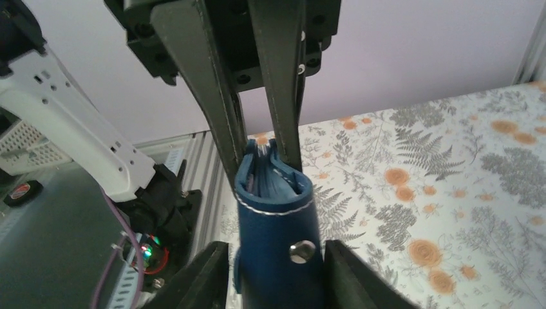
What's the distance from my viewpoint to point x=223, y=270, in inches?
About 2.8 in.
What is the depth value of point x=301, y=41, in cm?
10.1 cm or so.
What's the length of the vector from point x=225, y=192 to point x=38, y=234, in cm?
Roughly 41.6 cm.
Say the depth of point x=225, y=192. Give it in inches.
The depth is 22.0 in.
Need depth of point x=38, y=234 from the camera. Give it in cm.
Depth: 58.3 cm.
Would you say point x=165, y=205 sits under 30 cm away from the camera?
no
